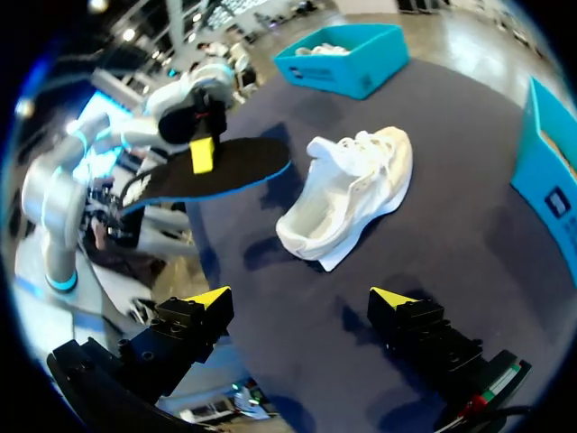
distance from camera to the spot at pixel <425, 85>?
0.330 meters
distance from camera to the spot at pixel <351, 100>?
0.430 meters
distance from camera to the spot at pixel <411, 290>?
0.241 meters
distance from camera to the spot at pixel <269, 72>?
2.350 meters
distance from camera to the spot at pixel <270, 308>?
0.344 meters
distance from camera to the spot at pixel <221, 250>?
0.465 meters
